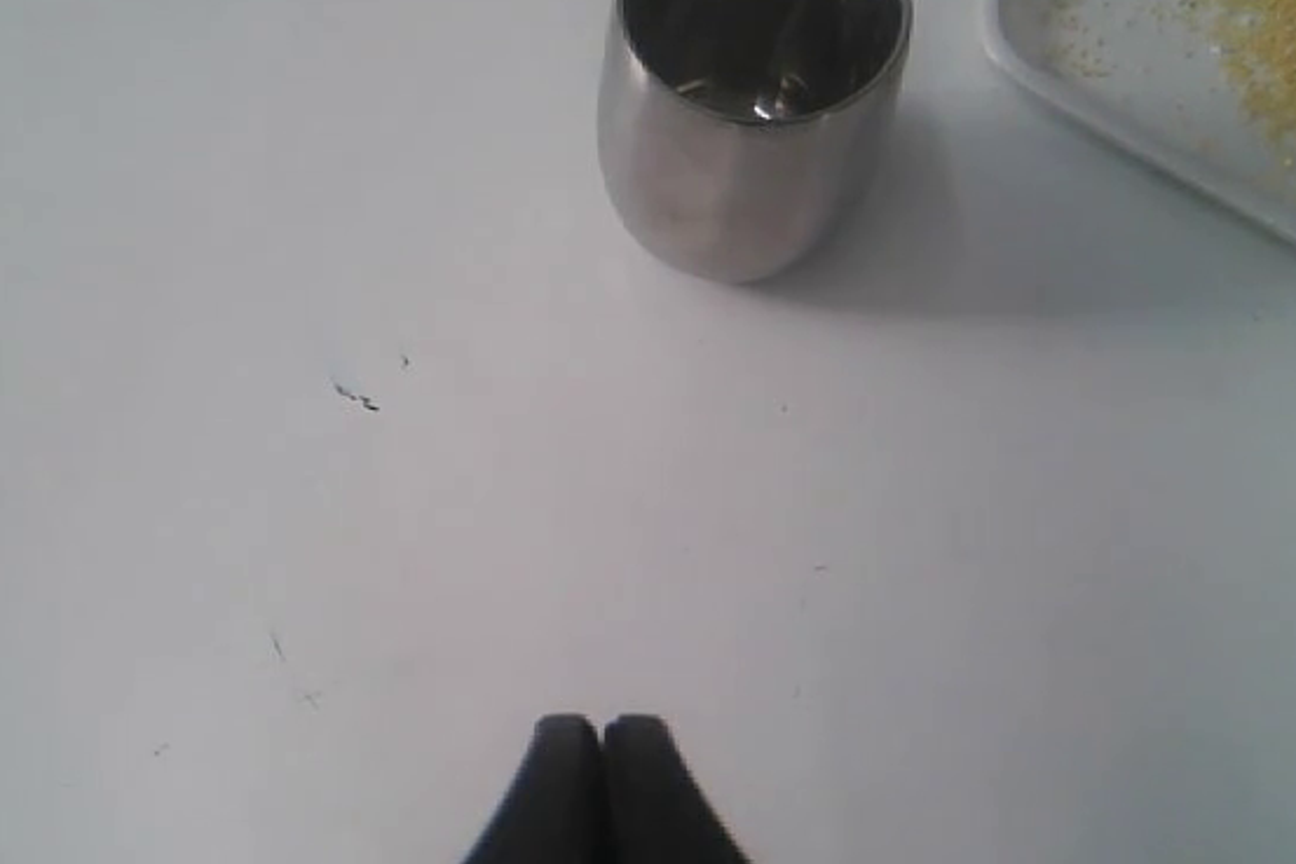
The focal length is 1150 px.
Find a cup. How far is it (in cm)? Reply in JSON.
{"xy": [751, 94], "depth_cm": 32.5}
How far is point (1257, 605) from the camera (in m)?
0.297
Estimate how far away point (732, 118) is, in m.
0.256
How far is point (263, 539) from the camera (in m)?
0.299
